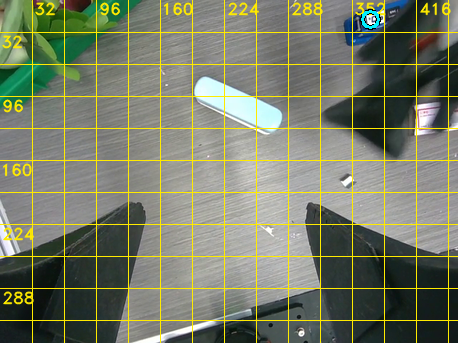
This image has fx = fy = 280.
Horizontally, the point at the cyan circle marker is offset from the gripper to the right.
